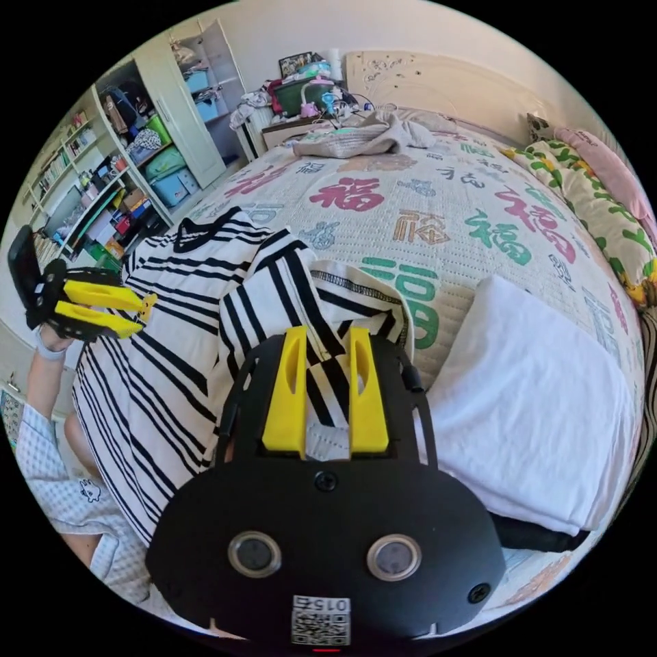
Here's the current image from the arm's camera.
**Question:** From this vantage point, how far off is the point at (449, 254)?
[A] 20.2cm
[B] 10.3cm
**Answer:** A

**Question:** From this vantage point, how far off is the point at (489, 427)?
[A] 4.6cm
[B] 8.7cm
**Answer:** B

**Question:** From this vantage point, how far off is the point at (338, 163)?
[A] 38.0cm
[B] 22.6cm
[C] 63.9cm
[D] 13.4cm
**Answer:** A

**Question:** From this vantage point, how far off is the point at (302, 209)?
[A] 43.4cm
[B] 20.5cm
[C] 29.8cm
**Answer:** C

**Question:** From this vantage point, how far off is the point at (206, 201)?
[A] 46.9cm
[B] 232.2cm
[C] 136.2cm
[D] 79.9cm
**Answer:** A

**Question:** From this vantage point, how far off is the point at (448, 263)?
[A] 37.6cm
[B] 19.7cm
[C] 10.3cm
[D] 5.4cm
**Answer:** B

